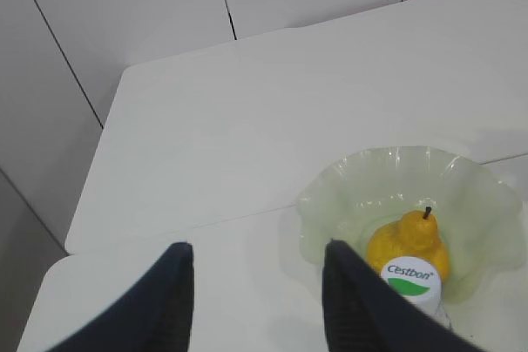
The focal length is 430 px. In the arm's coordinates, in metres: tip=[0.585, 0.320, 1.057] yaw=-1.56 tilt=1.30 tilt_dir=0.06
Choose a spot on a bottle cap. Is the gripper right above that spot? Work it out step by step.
Bottle cap: pixel (410, 279)
Spot straight below the gripper: below the picture
Error right in the picture ~ 0.068 m
Error up in the picture ~ 0.075 m
Picture right, in the arm's axes = (cos(yaw), sin(yaw)) = (cos(-1.56), sin(-1.56)) = (0.011, -1.000)
Picture up, in the arm's axes = (-sin(yaw), cos(yaw)) = (1.000, 0.011)
Move = error right * picture right + error up * picture up = 0.068 * (0.011, -1.000) + 0.075 * (1.000, 0.011) = (0.076, -0.067) m
Target = tip + move = (0.585, 0.320) + (0.076, -0.067) = (0.661, 0.253) m
Length of the move = sqrt(0.076**2 + (-0.067)**2) = 0.101 m
Lined up (within 0.02 m)? 0.101 >= 0.02, so no
